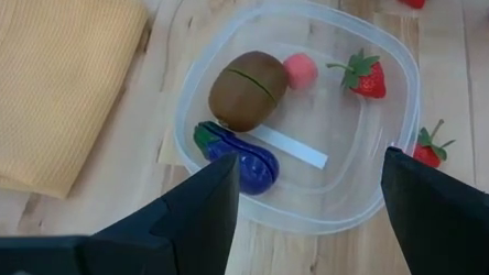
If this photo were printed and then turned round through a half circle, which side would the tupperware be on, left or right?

left

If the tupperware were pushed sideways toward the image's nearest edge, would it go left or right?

right

